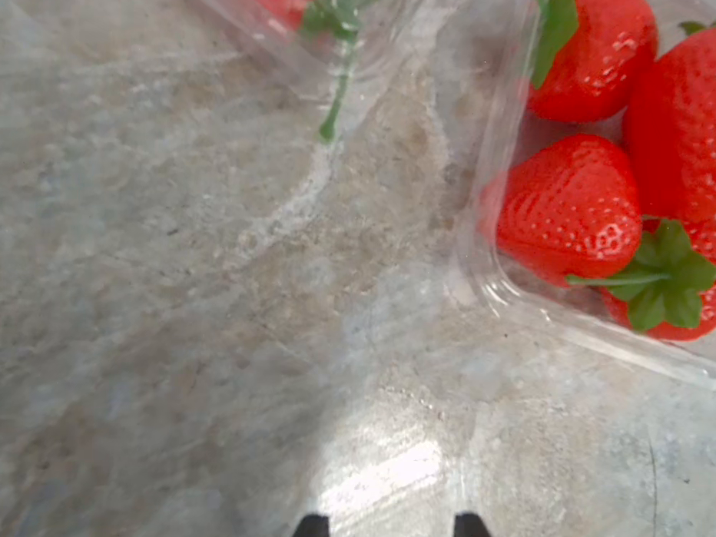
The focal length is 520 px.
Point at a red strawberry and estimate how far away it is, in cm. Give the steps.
Position in the image: (570, 208)
Endpoints: (496, 227), (636, 195)
Size in pixels = √((636 − 496)² + (227 − 195)²) = 144 px
Physical size ≈ 3.7 cm
Depth = focal length × physical size ÷ size in pixels = 520 × 3.7 ÷ 144 = 13.4 cm
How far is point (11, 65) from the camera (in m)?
0.118
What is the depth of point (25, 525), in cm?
11.3
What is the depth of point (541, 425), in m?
0.162
